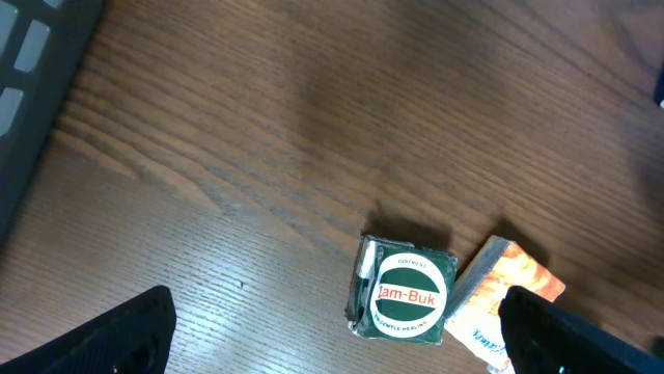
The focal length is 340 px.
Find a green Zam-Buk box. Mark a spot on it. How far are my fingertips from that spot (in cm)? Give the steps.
Where the fingertips would meet: pixel (331, 307), depth ≈ 9.5 cm
Green Zam-Buk box: pixel (405, 273), depth ≈ 21.4 cm
Ahead = object depth - fingertip depth = 21.4 - 9.5 = 11.9 cm
Right of the fingertips ≈ 4.6 cm
Down from the fingertips ≈ 2.1 cm
Total distance = sqrt(ahead^2 + right^2 + down^2) = sqrt(11.9^2 + 4.6^2 + 2.1^2) = 12.9 cm
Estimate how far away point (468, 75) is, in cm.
24.2
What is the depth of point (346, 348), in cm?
24.3
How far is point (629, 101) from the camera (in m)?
0.253
